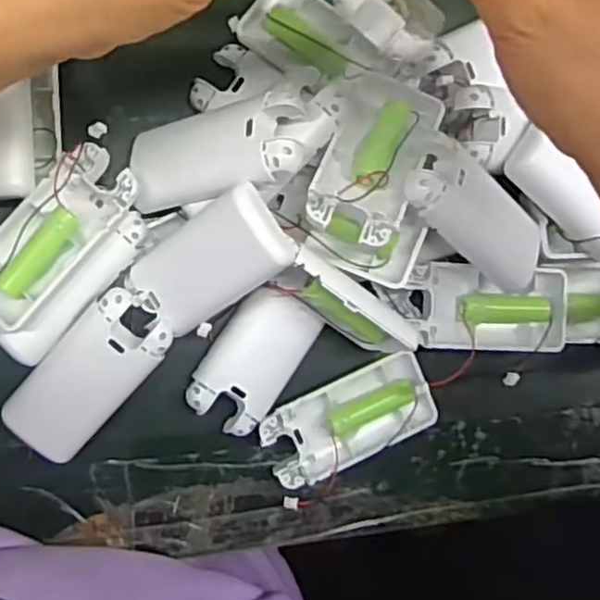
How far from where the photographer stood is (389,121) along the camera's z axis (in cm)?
36.3

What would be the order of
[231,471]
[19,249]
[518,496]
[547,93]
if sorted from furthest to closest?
[518,496] > [231,471] > [19,249] > [547,93]

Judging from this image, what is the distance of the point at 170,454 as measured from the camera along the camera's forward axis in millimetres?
379

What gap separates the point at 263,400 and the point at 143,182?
0.426ft

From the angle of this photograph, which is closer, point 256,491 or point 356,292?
point 356,292

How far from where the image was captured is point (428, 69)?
380 mm

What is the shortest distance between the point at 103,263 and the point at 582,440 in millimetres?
294

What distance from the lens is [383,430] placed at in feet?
1.304

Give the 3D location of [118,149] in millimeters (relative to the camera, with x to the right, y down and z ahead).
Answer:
(-95, -78, 364)

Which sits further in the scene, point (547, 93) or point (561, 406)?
point (561, 406)

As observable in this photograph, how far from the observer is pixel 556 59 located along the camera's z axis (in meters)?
0.241

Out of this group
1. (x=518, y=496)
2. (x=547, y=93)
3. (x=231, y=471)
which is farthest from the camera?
(x=518, y=496)

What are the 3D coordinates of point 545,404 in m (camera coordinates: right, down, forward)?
(0.141, 0.060, 0.431)

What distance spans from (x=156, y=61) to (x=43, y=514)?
248 millimetres

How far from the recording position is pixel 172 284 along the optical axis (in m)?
0.350

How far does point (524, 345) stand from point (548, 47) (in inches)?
7.74

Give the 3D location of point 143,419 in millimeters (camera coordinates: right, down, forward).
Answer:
(-85, 64, 378)

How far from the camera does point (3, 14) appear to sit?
8.09 inches

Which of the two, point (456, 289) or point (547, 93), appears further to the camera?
point (456, 289)

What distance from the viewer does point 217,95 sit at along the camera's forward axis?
1.208ft

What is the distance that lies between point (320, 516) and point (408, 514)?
52 mm

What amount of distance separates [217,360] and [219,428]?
1.52 inches

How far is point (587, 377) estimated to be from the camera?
441 millimetres
